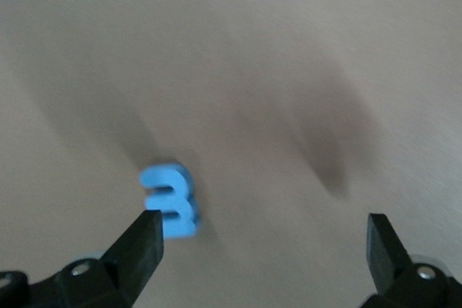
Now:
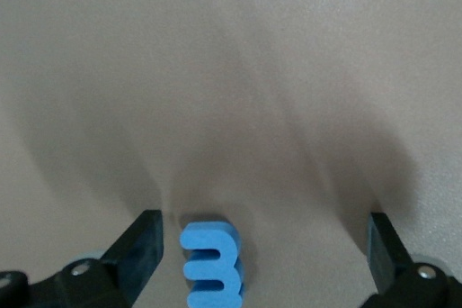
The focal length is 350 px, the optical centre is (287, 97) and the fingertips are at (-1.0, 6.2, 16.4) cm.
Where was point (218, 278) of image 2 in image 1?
[174, 209]
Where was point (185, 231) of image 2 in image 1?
[144, 172]
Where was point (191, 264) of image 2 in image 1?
[151, 199]
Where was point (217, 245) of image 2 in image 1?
[172, 183]
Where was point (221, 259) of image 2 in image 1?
[176, 195]
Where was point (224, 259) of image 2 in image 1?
[178, 195]
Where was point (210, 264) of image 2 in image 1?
[167, 198]
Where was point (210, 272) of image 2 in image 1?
[167, 205]
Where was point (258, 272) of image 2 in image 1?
[210, 203]
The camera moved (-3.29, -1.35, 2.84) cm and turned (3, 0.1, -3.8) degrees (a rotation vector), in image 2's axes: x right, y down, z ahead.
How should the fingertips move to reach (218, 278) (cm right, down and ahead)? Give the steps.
Same point in image 1: (174, 209)
Lens distortion: small
Without the rotation = (174, 209) rotated by (-3, -0.1, 3.8) degrees = (163, 222)
Parallax in y = 222 - 278 = -56 px
Pixels from centre = 222 - 97 = 125 px
Depth = (focal length · move down - pixels from centre · move ahead) / parallax = (350 · (-1.35) - 125 · 2.84) / (-56) = (-472.5 - 355) / (-56) = -827.5 / (-56) = 14.8 cm
Right of the camera = (x - centre x) · depth / focal length = (218 - 287) · 14.8 / 350 = -2.9 cm
Down from the camera = (y - centre y) · depth / focal length = (278 - 97) · 14.8 / 350 = 7.7 cm
From the fingertips = (right, down, depth) - fingertips = (-2.9, 7.7, 14.8) - (-1.0, 6.2, 16.4) = (-1.9, 1.5, -1.6) cm
Between the fingers? maybe
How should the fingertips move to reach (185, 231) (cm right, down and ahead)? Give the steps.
Same point in image 1: (144, 172)
Lens distortion: small
Without the rotation = (144, 172) rotated by (-3, -0.1, 3.8) degrees = (136, 182)
Parallax in x = 136 - 185 = -49 px
Pixels from centre = 136 - 287 = -151 px
Depth = (focal length · move right - pixels from centre · move ahead) / parallax = (350 · (-3.29) - (-151) · 2.84) / (-49) = (-1151.5 - (-428.84)) / (-49) = -722.66 / (-49) = 14.7 cm
Right of the camera = (x - centre x) · depth / focal length = (185 - 287) · 14.7 / 350 = -4.3 cm
Down from the camera = (y - centre y) · depth / focal length = (231 - 97) · 14.7 / 350 = 5.6 cm
From the fingertips = (right, down, depth) - fingertips = (-4.3, 5.6, 14.7) - (-1.0, 6.2, 16.4) = (-3.3, -0.6, -1.7) cm
Between the fingers? maybe
